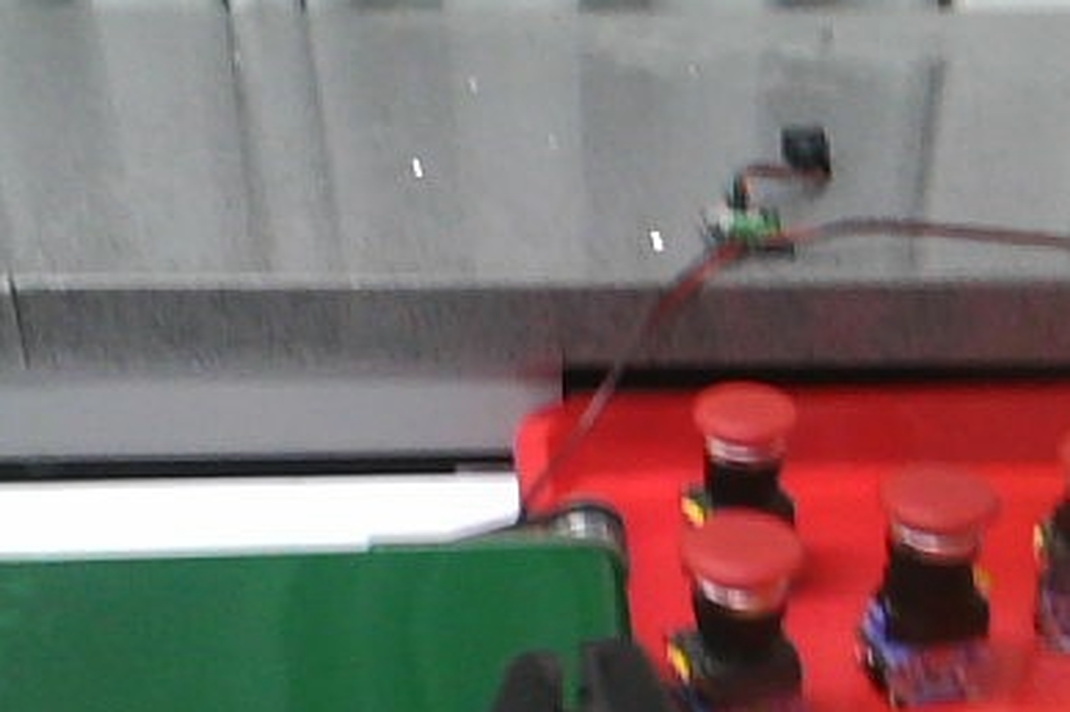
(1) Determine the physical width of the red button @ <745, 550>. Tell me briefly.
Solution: The estimated width of the red button @ <745, 550> is 3.5 centimeters.
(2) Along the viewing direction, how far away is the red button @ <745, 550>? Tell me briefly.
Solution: Measured from the camera, the red button @ <745, 550> is 39.9 centimeters away.
